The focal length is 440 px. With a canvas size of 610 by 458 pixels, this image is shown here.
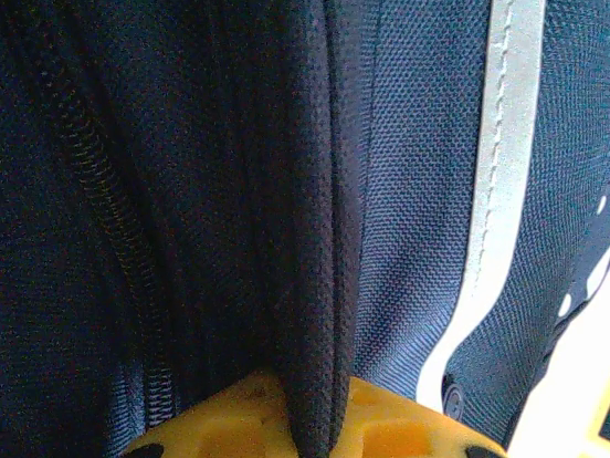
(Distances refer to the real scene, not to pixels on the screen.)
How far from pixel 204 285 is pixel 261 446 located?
36mm

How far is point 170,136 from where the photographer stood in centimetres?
8.1

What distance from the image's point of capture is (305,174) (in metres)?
0.063

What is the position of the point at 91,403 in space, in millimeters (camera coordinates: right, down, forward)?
(-49, 40, 98)

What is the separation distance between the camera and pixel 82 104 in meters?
0.078

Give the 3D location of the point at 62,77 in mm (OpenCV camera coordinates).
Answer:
(-43, -27, 76)

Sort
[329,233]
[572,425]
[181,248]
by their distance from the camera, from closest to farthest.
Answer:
[329,233], [181,248], [572,425]

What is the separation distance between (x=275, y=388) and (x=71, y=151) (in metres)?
0.059

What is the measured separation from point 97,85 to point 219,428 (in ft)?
0.206

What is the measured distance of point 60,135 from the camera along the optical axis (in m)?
0.080

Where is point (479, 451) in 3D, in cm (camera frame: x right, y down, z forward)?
(2.5, 3.2, 6.2)

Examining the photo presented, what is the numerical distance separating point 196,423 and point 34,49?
0.227 ft

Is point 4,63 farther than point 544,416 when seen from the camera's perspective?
No

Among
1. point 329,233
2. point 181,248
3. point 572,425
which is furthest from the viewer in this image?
point 572,425

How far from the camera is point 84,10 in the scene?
73 millimetres

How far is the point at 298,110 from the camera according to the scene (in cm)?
6.2

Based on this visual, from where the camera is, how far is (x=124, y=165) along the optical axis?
0.273 ft

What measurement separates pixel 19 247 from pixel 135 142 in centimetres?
3.5

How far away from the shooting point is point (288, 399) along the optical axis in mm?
72

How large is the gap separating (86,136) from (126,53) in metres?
0.017

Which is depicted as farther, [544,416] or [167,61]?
[544,416]

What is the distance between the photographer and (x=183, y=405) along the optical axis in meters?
0.099

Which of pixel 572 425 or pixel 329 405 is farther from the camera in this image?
pixel 572 425
